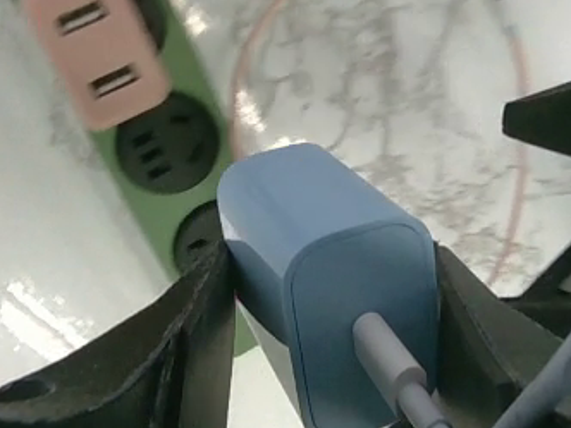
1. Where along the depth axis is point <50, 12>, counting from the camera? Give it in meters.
0.170 meters.
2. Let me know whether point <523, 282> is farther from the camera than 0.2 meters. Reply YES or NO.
YES.
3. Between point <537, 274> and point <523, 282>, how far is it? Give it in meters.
0.010 meters.
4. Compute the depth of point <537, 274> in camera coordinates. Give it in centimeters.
36.7 centimeters.
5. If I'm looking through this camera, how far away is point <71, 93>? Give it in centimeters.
17.7 centimeters.
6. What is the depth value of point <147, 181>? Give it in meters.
0.240 meters.
